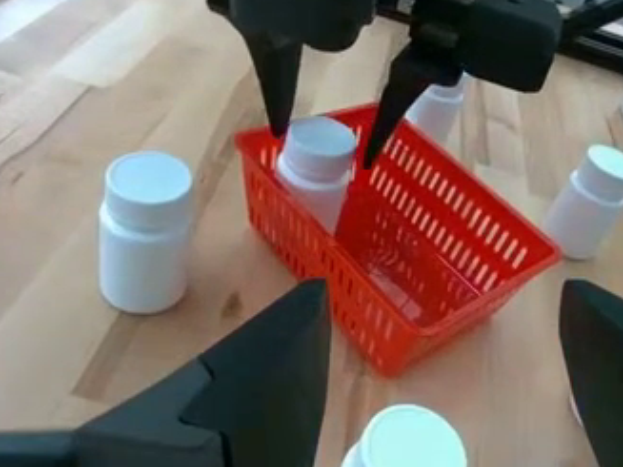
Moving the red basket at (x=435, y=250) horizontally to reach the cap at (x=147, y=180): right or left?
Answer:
left
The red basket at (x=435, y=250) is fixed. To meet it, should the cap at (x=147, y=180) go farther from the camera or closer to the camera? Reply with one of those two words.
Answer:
farther
